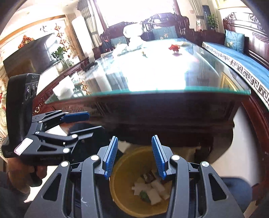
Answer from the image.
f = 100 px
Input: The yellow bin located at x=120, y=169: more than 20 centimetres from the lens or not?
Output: Yep
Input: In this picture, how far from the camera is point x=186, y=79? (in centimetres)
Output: About 24.0 centimetres from the camera.
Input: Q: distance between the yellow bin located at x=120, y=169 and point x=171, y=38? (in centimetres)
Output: I'd say 235.8 centimetres.
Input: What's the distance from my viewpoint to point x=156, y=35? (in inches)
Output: It's 67.6 inches away.
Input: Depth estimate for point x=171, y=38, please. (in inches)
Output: Maybe 64.8 inches.
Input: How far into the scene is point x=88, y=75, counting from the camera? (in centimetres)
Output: Estimated at 52.7 centimetres.
